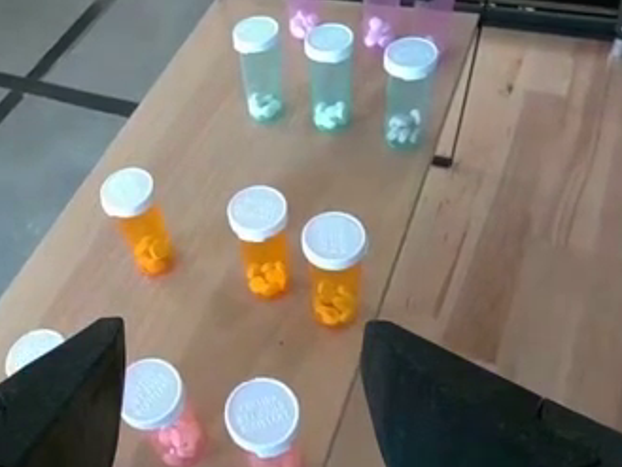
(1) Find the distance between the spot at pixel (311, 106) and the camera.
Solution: 40.2cm
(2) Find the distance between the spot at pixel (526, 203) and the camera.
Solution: 53.9cm
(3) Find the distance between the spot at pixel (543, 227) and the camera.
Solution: 52.4cm
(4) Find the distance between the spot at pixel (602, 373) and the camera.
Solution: 44.8cm
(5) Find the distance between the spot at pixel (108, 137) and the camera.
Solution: 188.8cm
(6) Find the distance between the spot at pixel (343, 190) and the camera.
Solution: 36.0cm
